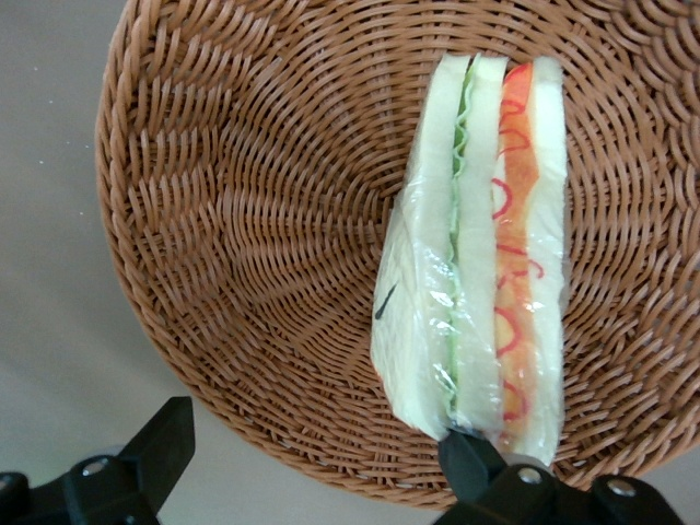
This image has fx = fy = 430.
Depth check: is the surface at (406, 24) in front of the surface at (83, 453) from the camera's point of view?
yep

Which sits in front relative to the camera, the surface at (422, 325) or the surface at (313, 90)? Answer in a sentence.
Of the surface at (422, 325) and the surface at (313, 90), the one in front from the camera's view is the surface at (422, 325).

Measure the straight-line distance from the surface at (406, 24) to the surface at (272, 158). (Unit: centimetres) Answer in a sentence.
Between the surface at (406, 24) and the surface at (272, 158), the distance is 9 centimeters.

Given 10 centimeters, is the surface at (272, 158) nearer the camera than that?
nope

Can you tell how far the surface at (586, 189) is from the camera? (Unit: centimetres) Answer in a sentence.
The distance between the lens and the surface at (586, 189) is 19 centimeters.

